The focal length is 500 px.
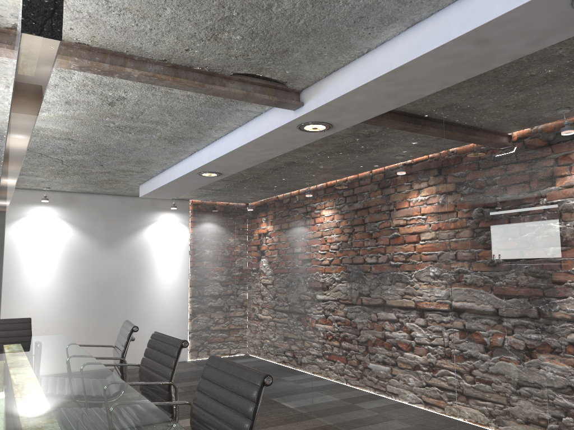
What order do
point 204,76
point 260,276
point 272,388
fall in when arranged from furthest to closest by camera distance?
1. point 260,276
2. point 272,388
3. point 204,76

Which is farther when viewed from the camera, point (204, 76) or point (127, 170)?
point (127, 170)

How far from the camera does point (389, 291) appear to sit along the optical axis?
11.0 feet

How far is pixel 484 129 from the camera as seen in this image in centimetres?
276

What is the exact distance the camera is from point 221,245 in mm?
5791

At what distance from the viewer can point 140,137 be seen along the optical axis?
3.63 meters

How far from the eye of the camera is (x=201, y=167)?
402cm

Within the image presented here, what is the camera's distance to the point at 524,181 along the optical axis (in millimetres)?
2532

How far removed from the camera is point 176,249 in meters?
6.64

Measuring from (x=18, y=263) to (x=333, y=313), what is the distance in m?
3.88

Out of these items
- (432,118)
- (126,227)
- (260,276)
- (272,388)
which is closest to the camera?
(432,118)

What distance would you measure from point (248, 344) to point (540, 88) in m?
3.66

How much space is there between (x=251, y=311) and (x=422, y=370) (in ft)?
7.66

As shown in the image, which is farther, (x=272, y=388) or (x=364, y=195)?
(x=272, y=388)

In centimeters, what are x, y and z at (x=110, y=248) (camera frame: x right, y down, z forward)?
(-221, 42, 621)

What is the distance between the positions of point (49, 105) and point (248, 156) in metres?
1.36

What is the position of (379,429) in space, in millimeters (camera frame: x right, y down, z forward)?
(626, 1448, 3357)

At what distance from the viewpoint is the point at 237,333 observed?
5.32 m

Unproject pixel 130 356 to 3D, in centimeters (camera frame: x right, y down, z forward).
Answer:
(-195, 177, 620)

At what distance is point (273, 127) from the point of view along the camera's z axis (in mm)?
2974

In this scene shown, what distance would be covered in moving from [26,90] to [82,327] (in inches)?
209

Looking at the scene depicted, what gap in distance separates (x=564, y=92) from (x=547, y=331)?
45.3 inches

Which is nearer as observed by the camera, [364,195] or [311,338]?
[364,195]
